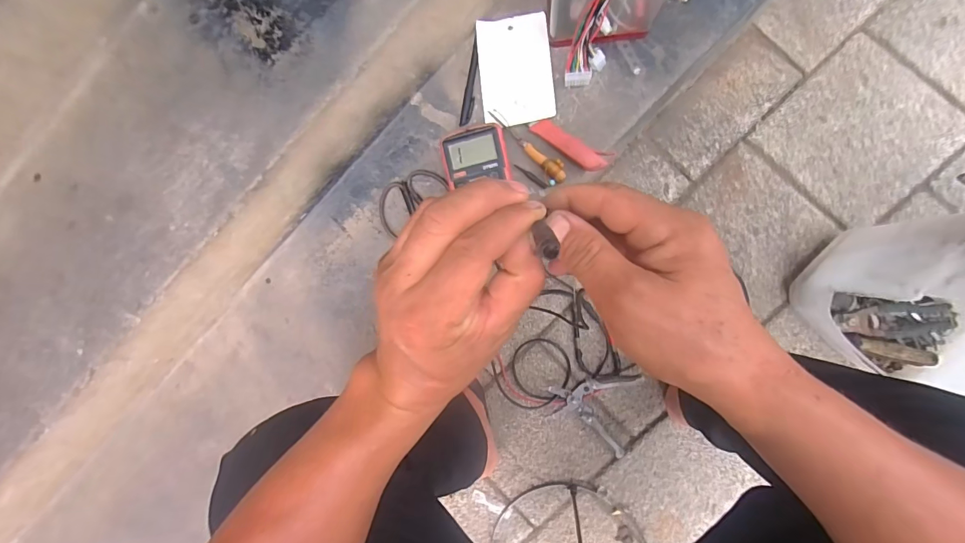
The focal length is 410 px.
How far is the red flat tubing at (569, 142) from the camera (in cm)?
55.5
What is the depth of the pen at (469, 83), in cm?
58.2
